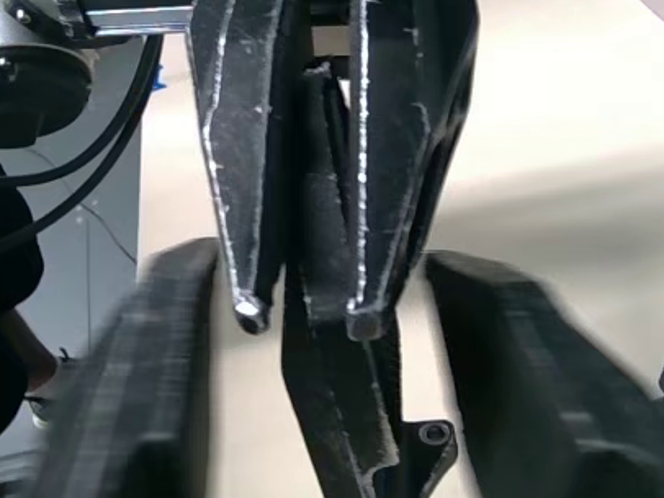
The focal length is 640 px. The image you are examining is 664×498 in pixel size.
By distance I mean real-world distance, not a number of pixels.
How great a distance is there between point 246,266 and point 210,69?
26 mm

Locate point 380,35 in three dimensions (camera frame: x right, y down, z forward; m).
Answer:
(0.006, -0.027, 0.077)

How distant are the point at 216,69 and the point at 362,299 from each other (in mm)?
34

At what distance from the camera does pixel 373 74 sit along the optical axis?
0.076 m

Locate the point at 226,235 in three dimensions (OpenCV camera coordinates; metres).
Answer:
(-0.012, -0.002, 0.072)

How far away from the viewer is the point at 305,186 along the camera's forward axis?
0.269 ft

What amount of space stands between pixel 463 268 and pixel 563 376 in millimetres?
19

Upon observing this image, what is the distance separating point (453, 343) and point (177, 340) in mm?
37

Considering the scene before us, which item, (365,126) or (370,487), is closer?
(365,126)

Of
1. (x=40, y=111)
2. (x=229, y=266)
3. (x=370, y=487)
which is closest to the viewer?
(x=229, y=266)

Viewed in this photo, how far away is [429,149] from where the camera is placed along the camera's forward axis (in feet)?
0.244

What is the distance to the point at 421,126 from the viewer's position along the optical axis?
7.4 cm

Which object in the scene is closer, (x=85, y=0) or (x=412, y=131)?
(x=412, y=131)

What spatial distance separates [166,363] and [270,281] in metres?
0.015

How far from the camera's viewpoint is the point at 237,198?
73 mm

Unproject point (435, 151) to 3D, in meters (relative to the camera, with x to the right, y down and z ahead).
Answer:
(0.012, -0.012, 0.076)

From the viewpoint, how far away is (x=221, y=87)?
7.6 centimetres

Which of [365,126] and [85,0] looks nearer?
[365,126]

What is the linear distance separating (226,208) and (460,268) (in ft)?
0.100

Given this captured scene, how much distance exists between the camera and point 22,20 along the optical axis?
22.2cm

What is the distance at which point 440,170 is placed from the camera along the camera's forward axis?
0.254 feet

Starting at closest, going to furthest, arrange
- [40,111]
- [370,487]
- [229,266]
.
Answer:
[229,266] → [370,487] → [40,111]

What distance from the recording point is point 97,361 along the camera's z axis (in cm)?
6.5
